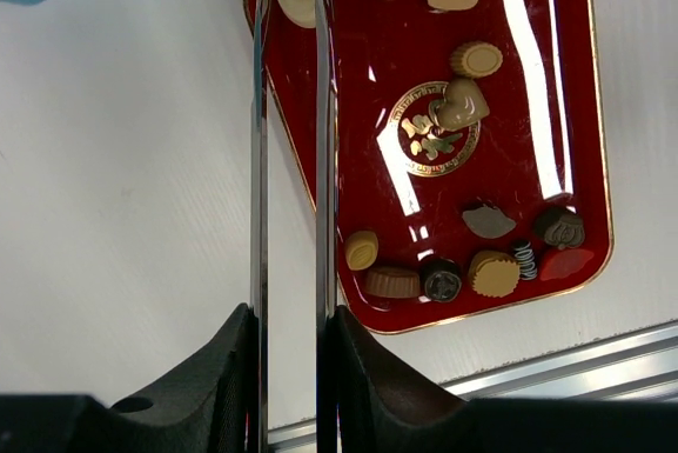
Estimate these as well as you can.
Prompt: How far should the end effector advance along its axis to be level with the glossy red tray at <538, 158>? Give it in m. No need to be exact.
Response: 0.14 m

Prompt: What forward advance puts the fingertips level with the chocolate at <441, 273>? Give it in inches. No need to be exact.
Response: 4 in

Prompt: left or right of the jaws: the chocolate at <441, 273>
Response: right

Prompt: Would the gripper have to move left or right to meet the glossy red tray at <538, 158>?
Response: right

